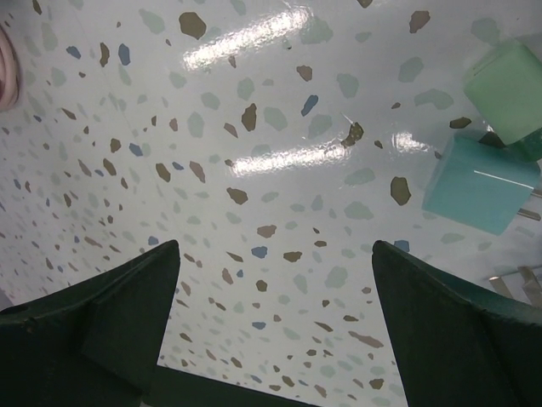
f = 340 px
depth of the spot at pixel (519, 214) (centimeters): 19
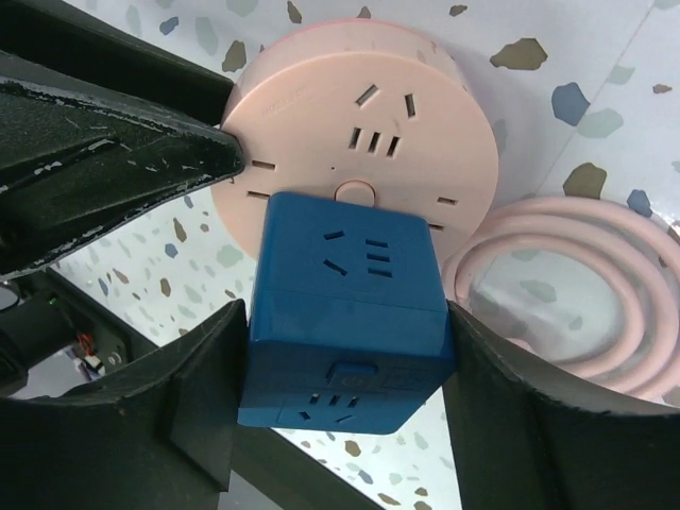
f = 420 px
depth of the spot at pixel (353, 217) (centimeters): 14
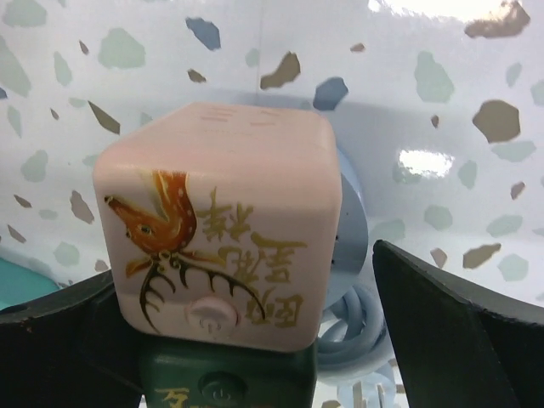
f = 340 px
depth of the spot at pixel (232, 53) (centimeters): 14
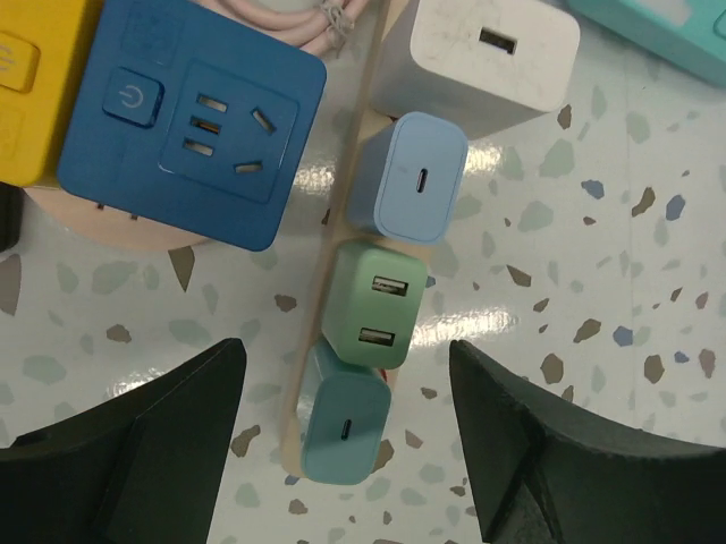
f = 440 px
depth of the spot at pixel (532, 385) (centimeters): 10
